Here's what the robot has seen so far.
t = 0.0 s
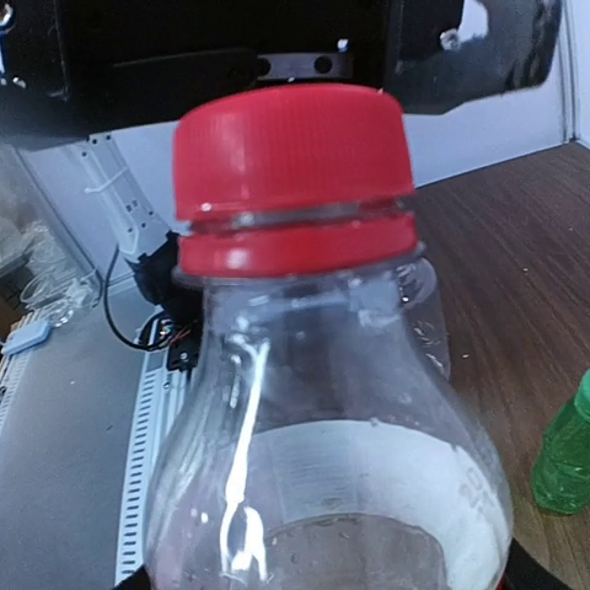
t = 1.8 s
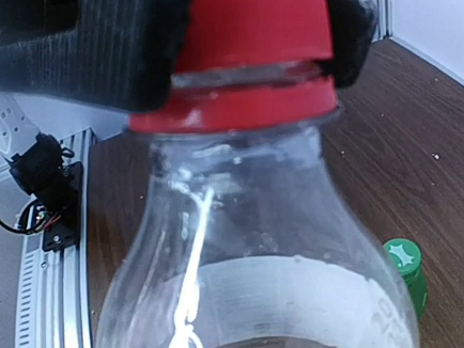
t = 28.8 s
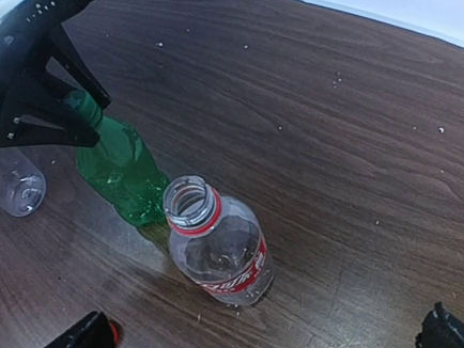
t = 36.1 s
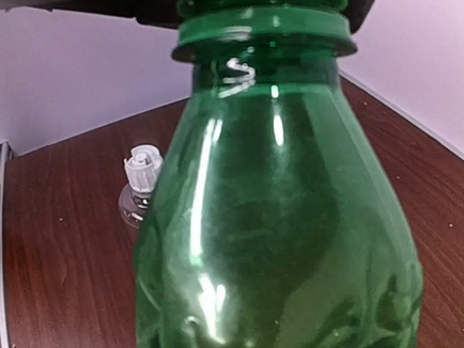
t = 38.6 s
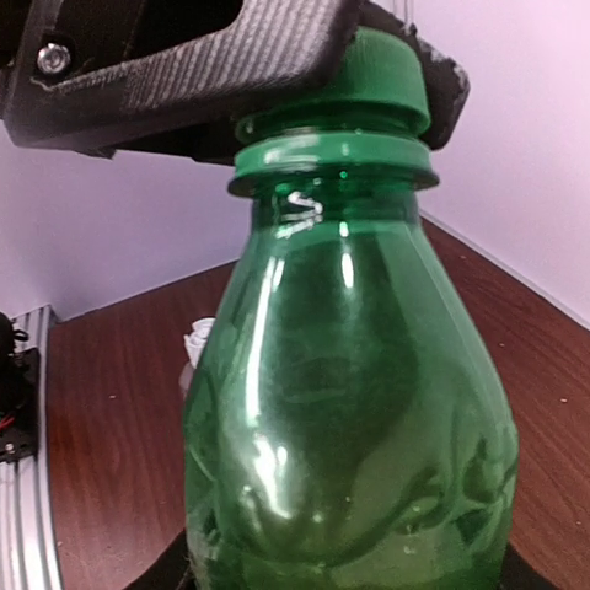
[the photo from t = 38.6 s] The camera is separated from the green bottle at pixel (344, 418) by 5 centimetres.
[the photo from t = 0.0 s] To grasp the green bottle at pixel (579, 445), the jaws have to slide right.
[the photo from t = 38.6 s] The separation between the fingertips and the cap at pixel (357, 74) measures 9 centimetres.
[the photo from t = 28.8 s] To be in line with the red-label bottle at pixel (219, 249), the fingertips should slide 3 centimetres left.
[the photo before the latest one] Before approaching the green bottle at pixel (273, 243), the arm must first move 0 centimetres right and 5 centimetres up.
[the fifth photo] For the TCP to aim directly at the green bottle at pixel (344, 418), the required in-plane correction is 0 centimetres right and 5 centimetres up.
